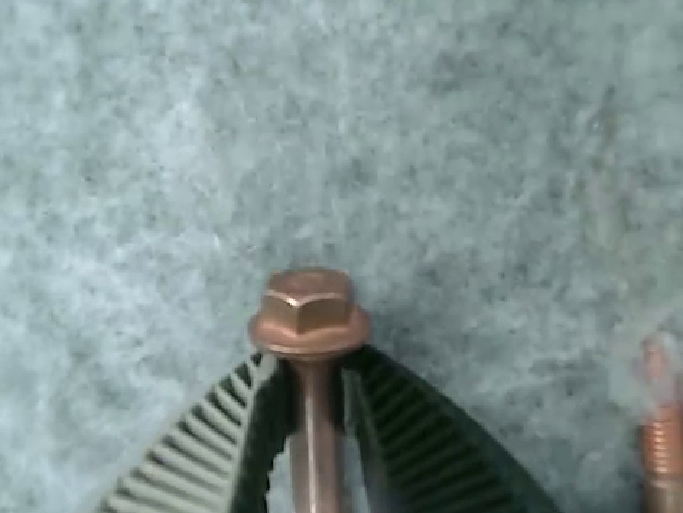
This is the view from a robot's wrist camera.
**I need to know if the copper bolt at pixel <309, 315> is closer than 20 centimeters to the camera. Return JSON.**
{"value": true}

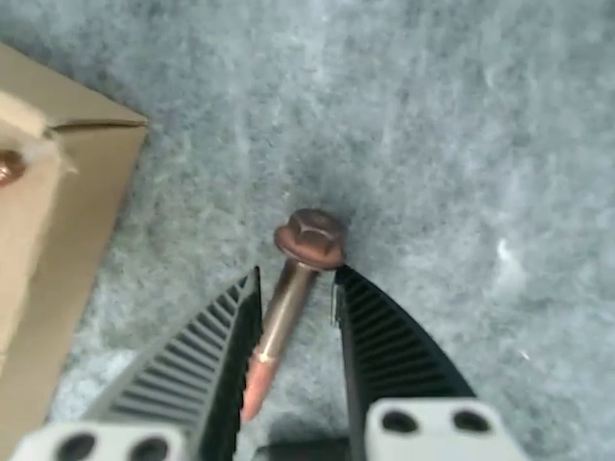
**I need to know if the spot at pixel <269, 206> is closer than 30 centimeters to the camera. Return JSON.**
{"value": true}

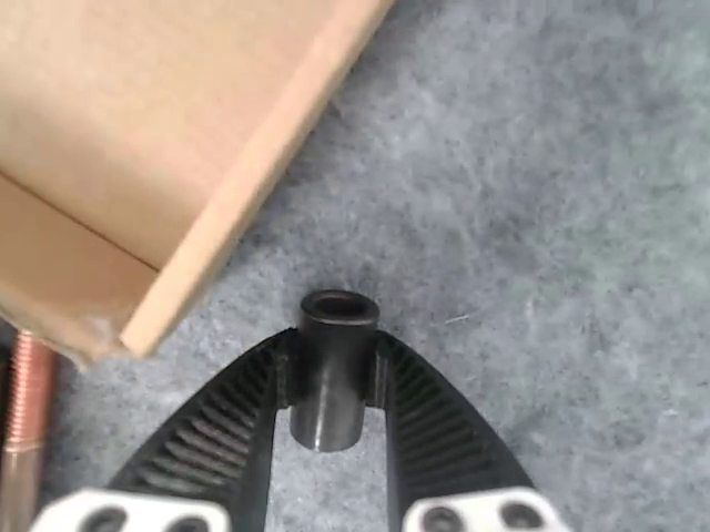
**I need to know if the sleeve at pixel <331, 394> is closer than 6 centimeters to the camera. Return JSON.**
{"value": false}

